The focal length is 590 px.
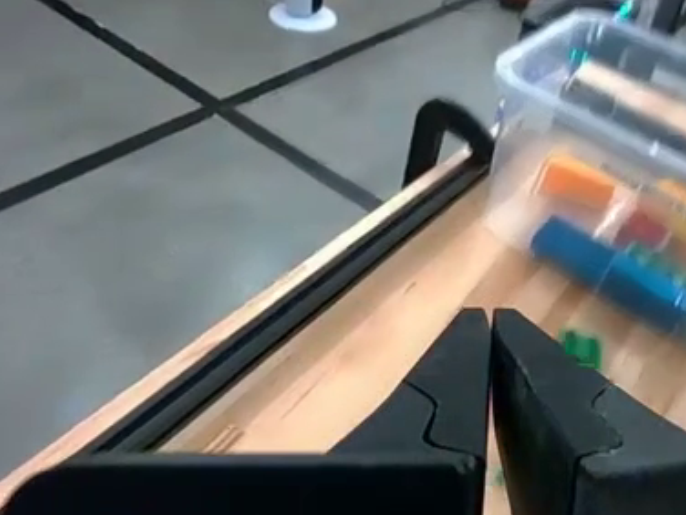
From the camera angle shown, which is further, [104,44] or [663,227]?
[104,44]

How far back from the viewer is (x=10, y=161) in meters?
1.91

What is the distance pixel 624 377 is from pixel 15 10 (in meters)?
2.87

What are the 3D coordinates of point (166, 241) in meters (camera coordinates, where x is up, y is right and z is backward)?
(0.044, -0.471, -1.712)

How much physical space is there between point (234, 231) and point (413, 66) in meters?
1.25

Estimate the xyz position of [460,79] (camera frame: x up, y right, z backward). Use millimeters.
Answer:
(775, 513, -2504)

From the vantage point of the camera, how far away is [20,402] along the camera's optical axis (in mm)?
1356

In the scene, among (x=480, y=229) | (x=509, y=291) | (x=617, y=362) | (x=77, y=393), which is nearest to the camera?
(x=617, y=362)

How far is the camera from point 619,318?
0.44 m

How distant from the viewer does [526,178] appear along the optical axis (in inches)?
17.80

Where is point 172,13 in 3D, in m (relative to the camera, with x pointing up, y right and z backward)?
(1.071, -0.735, -2.696)

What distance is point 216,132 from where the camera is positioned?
2097 mm

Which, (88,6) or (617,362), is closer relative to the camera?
(617,362)

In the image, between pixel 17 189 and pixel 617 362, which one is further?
pixel 17 189

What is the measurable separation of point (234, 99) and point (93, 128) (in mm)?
481

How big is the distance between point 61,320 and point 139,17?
163.7 centimetres

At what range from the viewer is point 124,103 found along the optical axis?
7.135 ft

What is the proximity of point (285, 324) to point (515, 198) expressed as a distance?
0.690 feet

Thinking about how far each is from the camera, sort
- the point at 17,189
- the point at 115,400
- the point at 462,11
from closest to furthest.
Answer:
1. the point at 115,400
2. the point at 17,189
3. the point at 462,11

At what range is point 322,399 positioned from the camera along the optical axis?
0.39 m

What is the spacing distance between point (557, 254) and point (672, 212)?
0.353 ft

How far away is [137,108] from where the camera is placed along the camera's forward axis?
7.095 feet

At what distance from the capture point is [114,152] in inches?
77.96
